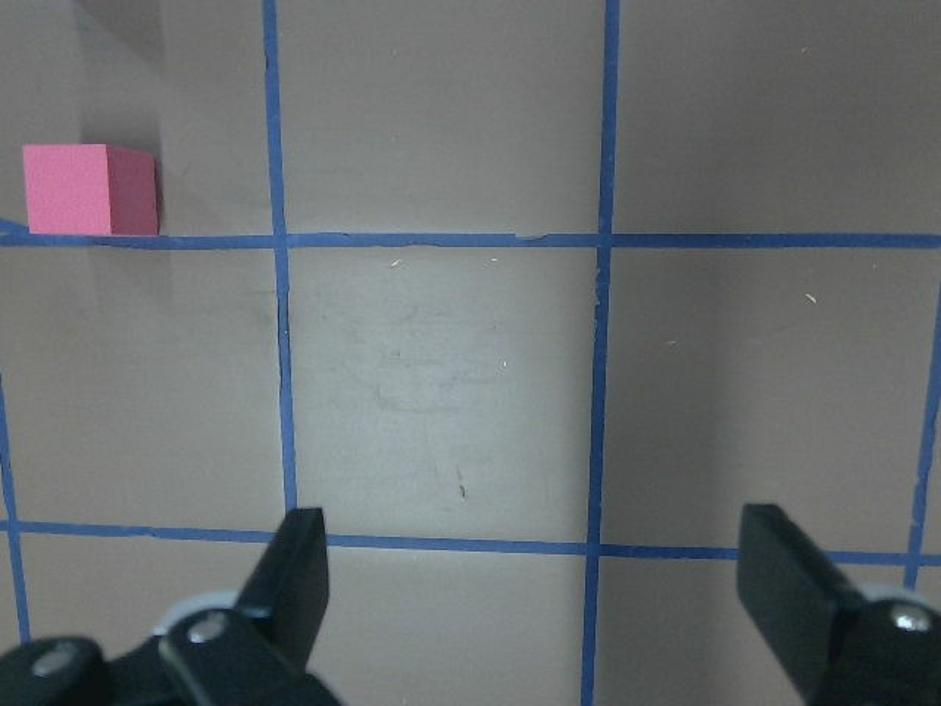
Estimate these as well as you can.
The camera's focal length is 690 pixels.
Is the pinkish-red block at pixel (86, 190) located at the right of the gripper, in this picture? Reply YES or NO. NO
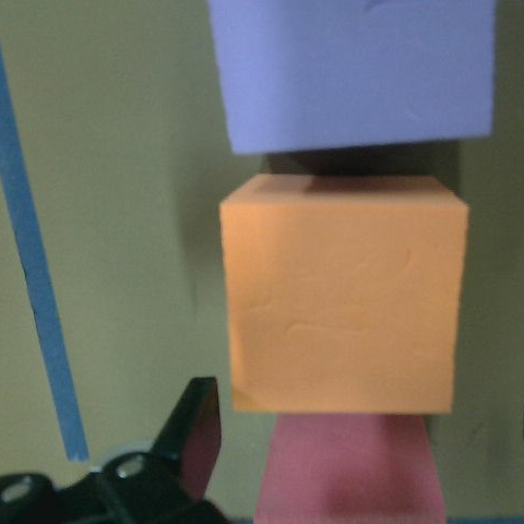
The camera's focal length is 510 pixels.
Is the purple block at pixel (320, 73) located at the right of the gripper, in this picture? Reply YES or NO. NO
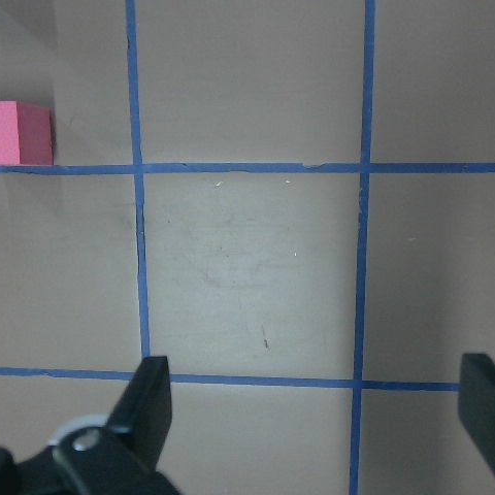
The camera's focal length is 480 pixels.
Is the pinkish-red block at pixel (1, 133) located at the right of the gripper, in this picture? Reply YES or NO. NO
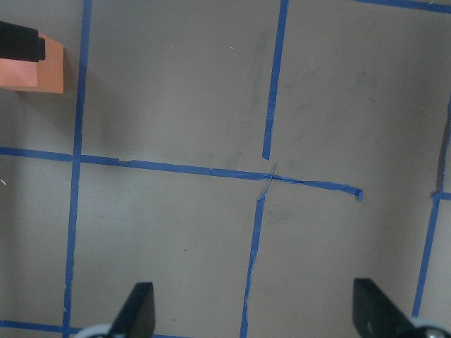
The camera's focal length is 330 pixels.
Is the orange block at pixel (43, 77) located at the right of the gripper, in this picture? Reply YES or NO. NO
